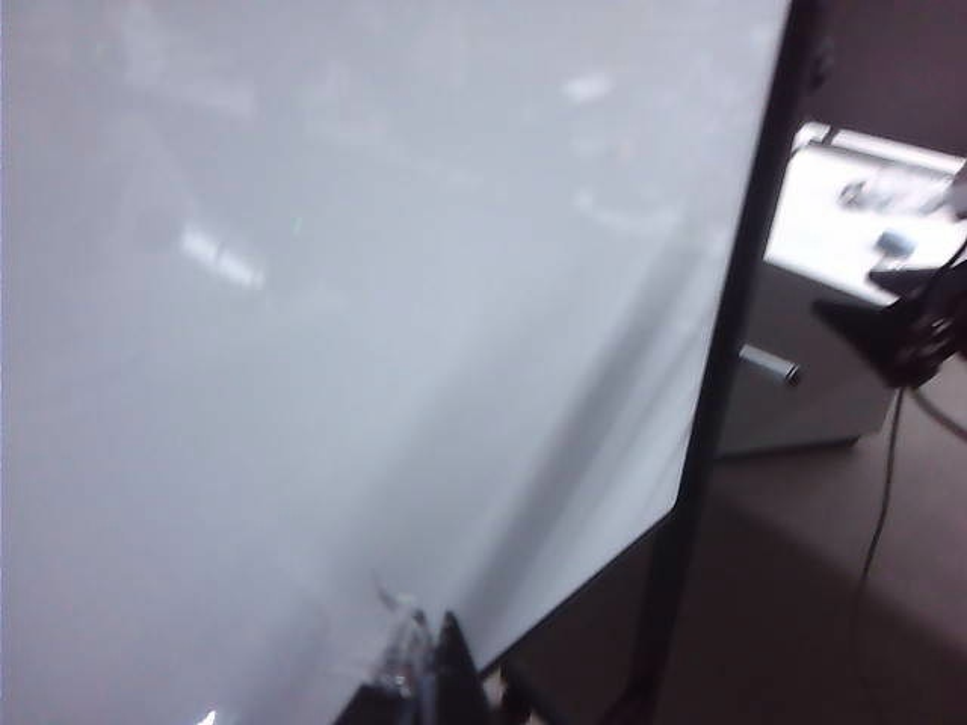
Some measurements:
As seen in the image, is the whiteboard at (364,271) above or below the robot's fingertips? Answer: above
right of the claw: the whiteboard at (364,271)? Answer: nope
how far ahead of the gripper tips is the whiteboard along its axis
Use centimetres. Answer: 24.2 centimeters
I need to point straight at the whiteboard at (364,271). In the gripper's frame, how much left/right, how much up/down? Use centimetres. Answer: 5.6 centimeters to the left, 4.0 centimeters down
